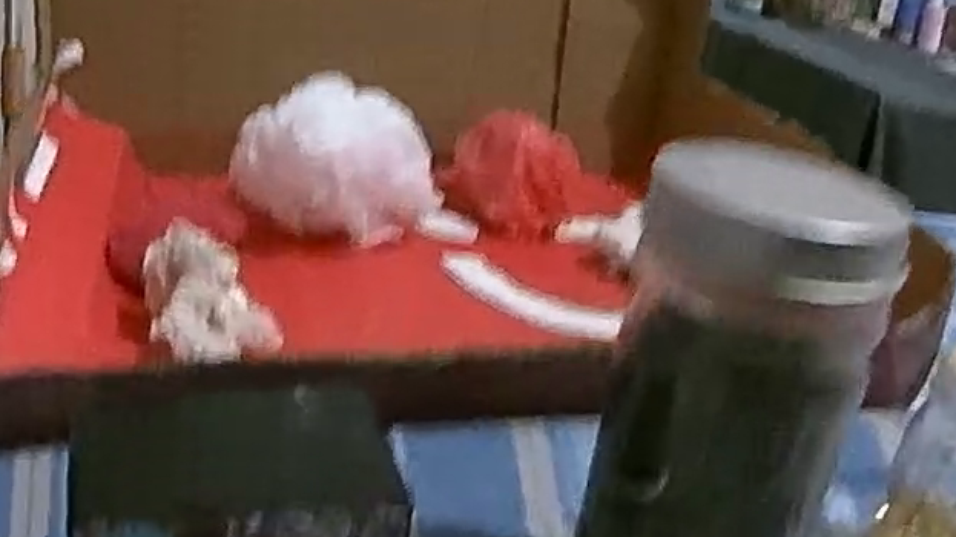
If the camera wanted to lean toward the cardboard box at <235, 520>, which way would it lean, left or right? left
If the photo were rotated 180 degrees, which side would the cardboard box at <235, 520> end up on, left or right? right
